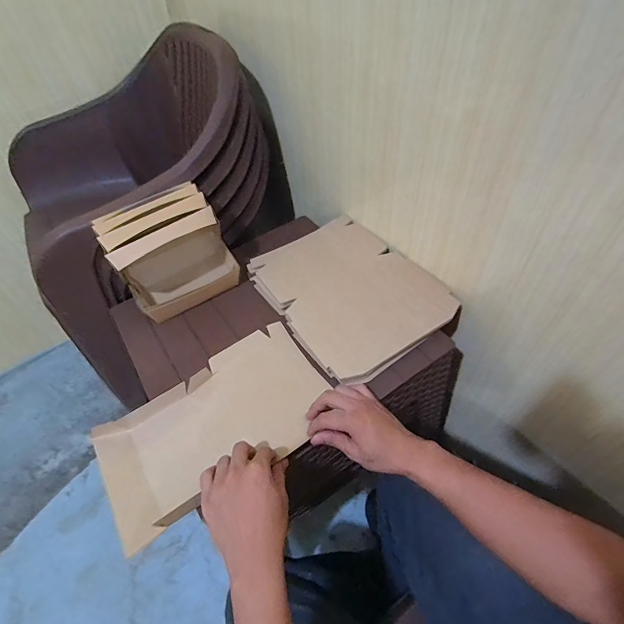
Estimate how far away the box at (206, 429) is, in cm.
56.0
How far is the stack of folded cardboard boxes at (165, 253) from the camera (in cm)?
68.6
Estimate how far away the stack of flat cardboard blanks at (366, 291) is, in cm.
68.7
